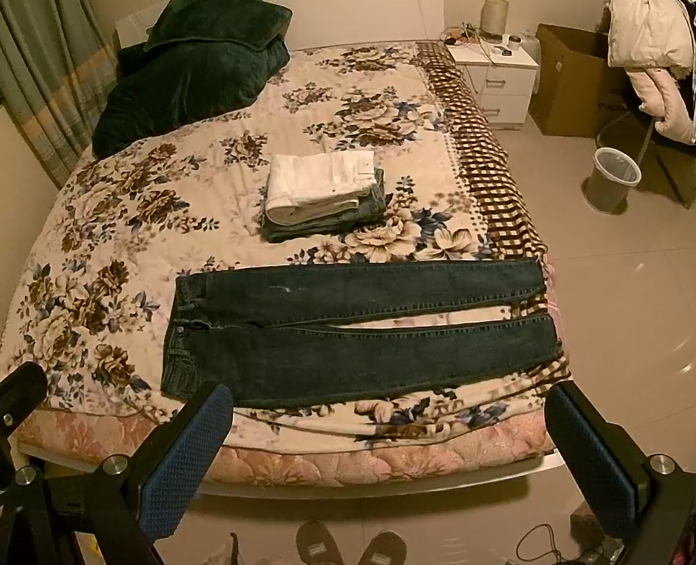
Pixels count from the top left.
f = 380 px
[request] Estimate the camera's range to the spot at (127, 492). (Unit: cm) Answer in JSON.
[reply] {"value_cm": 7.4}
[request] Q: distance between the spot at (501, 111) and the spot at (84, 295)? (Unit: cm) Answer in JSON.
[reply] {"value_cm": 198.1}
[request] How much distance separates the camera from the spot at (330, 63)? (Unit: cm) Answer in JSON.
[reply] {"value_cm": 144.5}
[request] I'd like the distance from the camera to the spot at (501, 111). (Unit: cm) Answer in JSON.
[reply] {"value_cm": 167.3}
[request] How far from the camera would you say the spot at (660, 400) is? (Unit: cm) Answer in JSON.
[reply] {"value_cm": 96.4}
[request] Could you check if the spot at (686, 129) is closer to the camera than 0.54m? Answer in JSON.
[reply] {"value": false}
